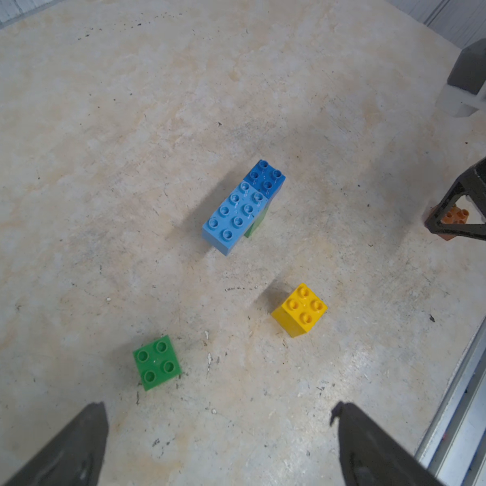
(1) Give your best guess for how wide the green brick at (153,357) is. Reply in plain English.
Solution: To grasp the green brick at (153,357), the gripper must open about 3.1cm.
